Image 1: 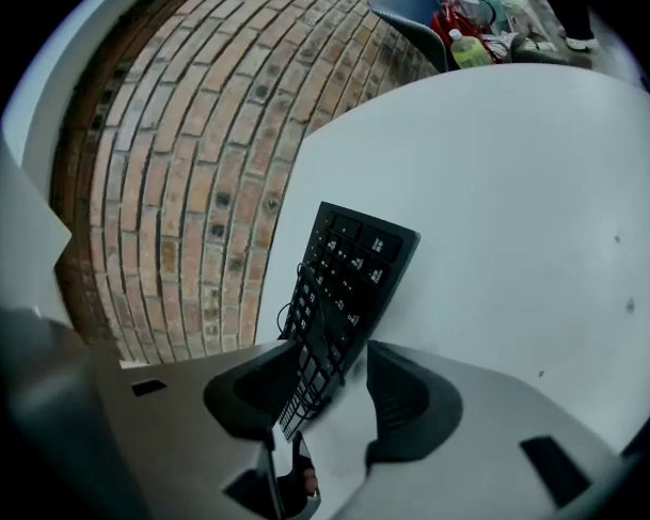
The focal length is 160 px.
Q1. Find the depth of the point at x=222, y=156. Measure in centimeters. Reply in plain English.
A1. It's 30.3cm away.

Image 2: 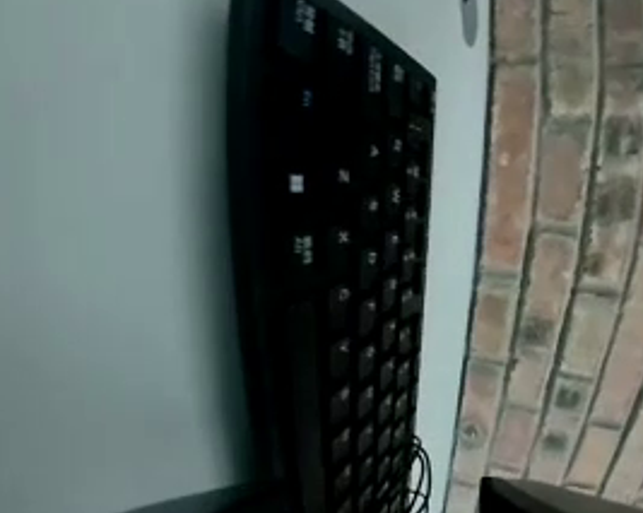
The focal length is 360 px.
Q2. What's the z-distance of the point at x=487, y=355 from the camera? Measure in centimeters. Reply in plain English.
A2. Somewhere near 42.3cm.

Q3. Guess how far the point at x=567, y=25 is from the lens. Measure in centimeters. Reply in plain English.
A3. About 30.1cm.

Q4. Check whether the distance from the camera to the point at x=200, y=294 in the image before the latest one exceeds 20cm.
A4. Yes.

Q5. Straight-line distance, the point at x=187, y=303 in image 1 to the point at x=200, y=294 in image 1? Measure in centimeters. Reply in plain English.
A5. The distance is about 5.2cm.

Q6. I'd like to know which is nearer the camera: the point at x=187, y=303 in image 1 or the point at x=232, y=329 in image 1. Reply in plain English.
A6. The point at x=187, y=303 in image 1 is closer to the camera.

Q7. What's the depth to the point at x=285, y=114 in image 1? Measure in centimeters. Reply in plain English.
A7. Depth: 32.3cm.

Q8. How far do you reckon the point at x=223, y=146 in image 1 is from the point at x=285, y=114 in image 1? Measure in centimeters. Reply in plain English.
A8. Estimated: 17.3cm.

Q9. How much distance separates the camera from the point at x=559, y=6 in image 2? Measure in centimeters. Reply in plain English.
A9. Its depth is about 30.0cm.

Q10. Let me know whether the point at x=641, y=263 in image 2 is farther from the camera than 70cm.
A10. No.

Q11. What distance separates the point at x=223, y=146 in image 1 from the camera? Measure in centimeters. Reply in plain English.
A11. Its depth is about 29.5cm.

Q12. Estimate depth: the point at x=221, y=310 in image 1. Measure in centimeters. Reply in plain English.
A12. Somewhere near 43.1cm.

